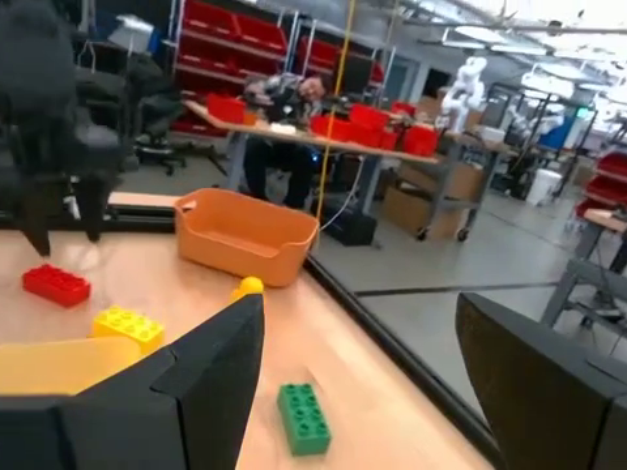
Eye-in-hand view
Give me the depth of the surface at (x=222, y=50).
3.66 m
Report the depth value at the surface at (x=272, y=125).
2.64 m
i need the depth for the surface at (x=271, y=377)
0.43 m
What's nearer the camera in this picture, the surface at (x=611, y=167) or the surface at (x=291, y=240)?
the surface at (x=291, y=240)
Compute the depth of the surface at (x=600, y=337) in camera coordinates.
2.55 m
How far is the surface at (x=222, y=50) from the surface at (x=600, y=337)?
3.58 m
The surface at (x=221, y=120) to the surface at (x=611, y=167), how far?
4.72 m
